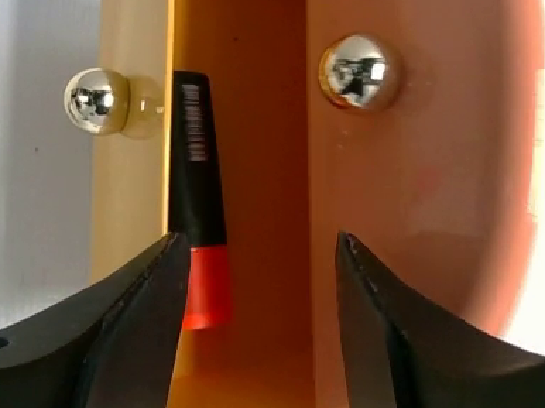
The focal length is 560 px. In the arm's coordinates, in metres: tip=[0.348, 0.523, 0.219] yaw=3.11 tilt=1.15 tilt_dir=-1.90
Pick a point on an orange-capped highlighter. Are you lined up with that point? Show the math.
Orange-capped highlighter: at (194, 204)
Going straight down, the gripper lands at: (85, 263)
Gap right in the picture ≈ 0.013 m
Gap up in the picture ≈ 0.021 m
Picture right, in the arm's axes = (cos(yaw), sin(yaw)) = (cos(3.11), sin(3.11)) = (-1.000, 0.032)
Picture up, in the arm's axes = (-sin(yaw), cos(yaw)) = (-0.032, -1.000)
Move = gap right * picture right + gap up * picture up = 0.013 * (-1.000, 0.032) + 0.021 * (-0.032, -1.000) = (-0.014, -0.021) m
Target = tip + move = (0.348, 0.523) + (-0.014, -0.021) = (0.334, 0.502) m
Distance to move = sqrt((-0.014)^2 + (-0.021)^2) = 0.025 m
Lined up (within 0.02 m)? 0.025 >= 0.02, so no
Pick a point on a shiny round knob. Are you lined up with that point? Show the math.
Shiny round knob: at (357, 69)
Going straight down, the gripper lands at: (85, 263)
Gap right in the picture ≈ 0.016 m
Gap up in the picture ≈ 0.047 m
Picture right, in the arm's axes = (cos(yaw), sin(yaw)) = (cos(3.11), sin(3.11)) = (-1.000, 0.032)
Picture up, in the arm's axes = (-sin(yaw), cos(yaw)) = (-0.032, -1.000)
Move = gap right * picture right + gap up * picture up = 0.016 * (-1.000, 0.032) + 0.047 * (-0.032, -1.000) = (-0.018, -0.046) m
Target = tip + move = (0.348, 0.523) + (-0.018, -0.046) = (0.330, 0.477) m
Distance to move = sqrt((-0.018)^2 + (-0.046)^2) = 0.049 m
Lined up (within 0.02 m)? 0.049 >= 0.02, so no
